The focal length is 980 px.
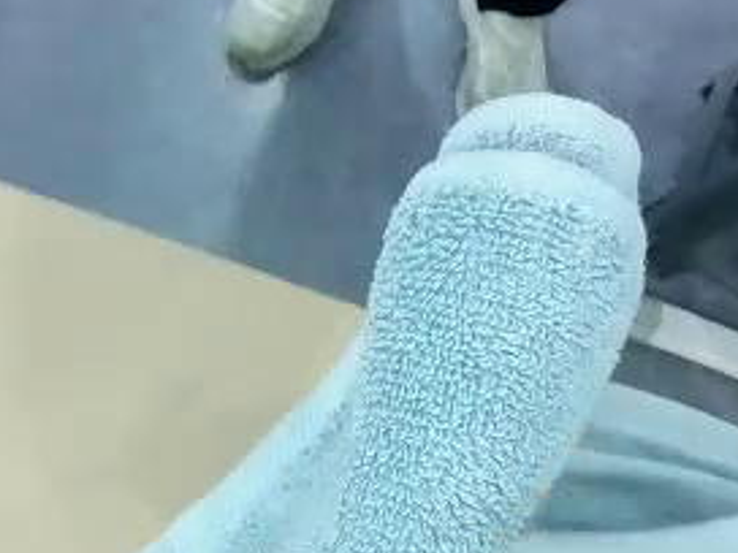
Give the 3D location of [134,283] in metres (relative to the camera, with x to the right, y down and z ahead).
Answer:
(-0.095, 0.001, 0.395)

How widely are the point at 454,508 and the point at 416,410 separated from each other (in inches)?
0.58

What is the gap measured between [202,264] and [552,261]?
275 millimetres

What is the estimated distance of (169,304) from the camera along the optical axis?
1.293 ft

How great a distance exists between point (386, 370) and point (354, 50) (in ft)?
4.12

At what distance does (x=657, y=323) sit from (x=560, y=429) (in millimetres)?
1188

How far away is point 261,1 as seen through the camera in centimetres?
126.1

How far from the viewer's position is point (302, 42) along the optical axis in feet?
4.27

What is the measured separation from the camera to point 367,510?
0.14 m

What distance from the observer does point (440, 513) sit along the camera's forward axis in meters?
0.13

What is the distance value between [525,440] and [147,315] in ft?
0.92

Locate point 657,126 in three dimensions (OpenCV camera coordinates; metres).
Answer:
(0.409, -0.222, 1.359)

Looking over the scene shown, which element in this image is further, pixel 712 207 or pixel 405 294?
pixel 712 207

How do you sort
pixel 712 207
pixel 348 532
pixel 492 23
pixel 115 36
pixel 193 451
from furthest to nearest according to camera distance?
pixel 115 36, pixel 492 23, pixel 712 207, pixel 193 451, pixel 348 532

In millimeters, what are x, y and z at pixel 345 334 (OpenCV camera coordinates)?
(-9, 23, 397)

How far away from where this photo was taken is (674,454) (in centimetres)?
38.6

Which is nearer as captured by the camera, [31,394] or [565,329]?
[565,329]

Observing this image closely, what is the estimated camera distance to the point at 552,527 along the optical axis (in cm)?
37.2

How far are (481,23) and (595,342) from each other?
1165 millimetres

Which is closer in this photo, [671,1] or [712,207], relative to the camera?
[712,207]

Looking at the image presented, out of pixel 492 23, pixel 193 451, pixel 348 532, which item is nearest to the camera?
pixel 348 532

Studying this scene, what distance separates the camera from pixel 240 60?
130.6 centimetres

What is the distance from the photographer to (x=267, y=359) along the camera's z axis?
1.286 feet
